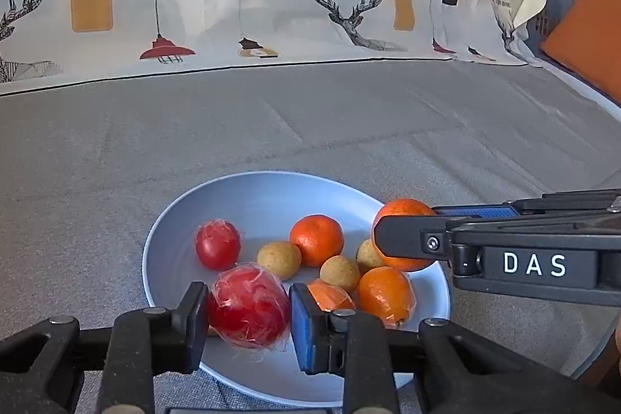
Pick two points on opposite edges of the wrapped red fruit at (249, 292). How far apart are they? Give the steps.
Physical size ≈ 3.0 cm
Opposite edges: (249, 262), (249, 348)
Apparent size = 348 - 262 = 86 px
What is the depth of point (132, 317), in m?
0.098
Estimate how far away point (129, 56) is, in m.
0.552
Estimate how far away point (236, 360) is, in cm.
21.8
